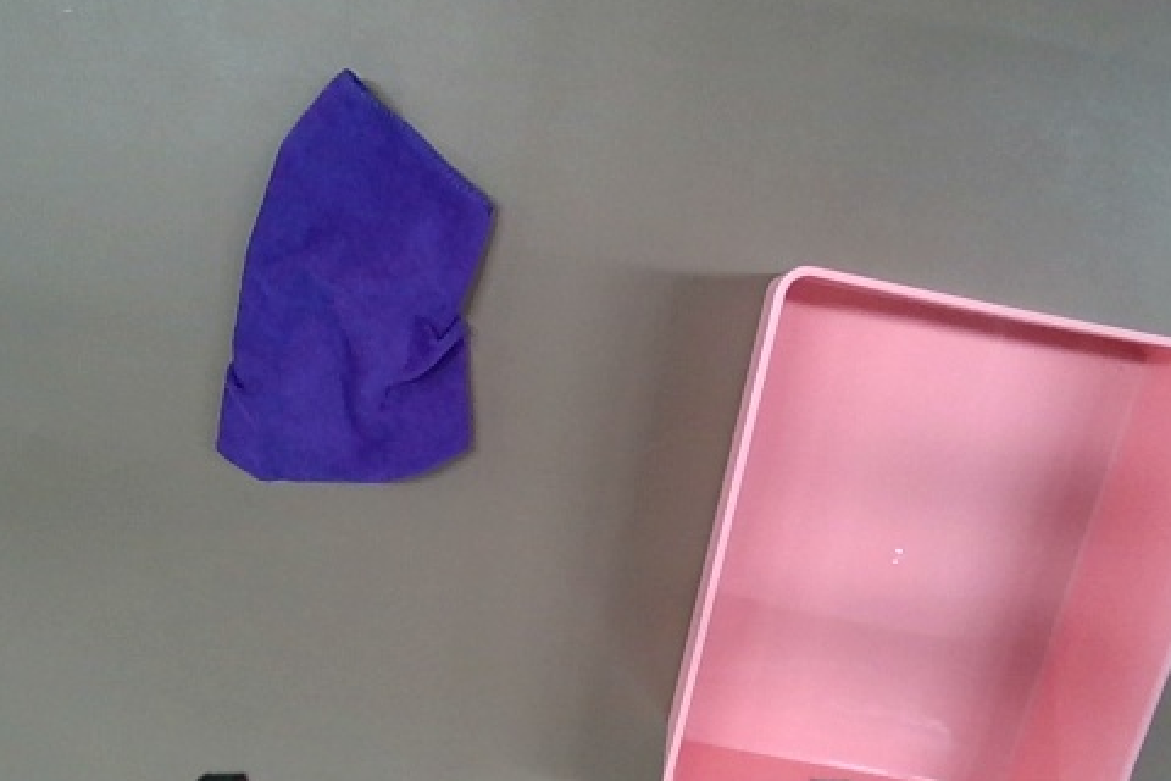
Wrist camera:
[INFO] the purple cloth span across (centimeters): 12.9
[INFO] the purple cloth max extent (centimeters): 21.9
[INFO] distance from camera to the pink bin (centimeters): 55.9
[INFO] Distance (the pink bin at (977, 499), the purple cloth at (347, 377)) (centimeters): 37.7
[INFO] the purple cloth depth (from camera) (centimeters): 54.8
